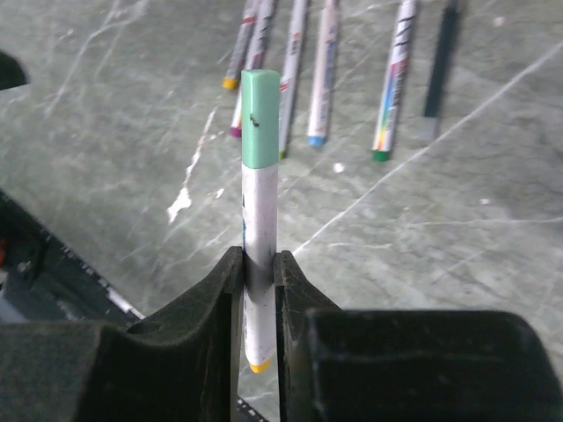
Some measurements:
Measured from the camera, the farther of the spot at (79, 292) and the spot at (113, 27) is the spot at (79, 292).
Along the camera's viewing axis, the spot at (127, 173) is 367 millimeters out.
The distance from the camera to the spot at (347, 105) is 271 millimeters.
